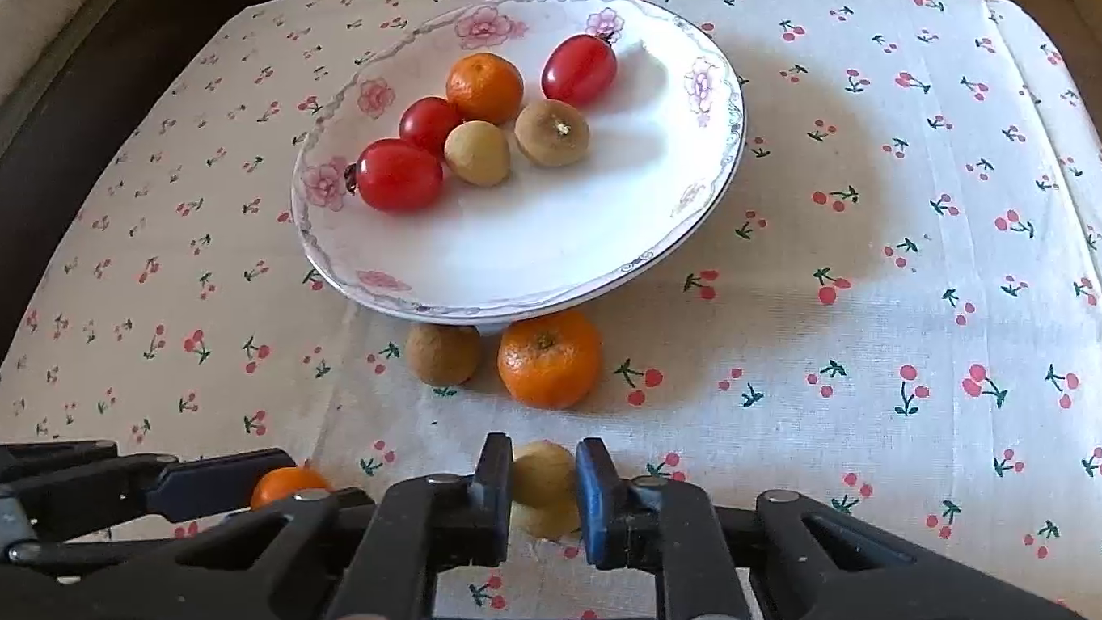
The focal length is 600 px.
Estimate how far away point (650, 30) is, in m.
0.245
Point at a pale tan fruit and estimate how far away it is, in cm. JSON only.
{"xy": [545, 487], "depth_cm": 13.1}
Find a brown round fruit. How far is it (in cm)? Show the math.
Position in the image: (444, 353)
Opposite edges: (406, 353), (481, 359)
Span in the image = √((481 - 406)² + (359 - 353)²) = 75 px
Real span ≈ 2.5 cm
Depth = focal length · real span / span in the image = 600 · 2.5 / 75 = 20.0 cm
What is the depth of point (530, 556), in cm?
17.8
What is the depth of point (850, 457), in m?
0.168
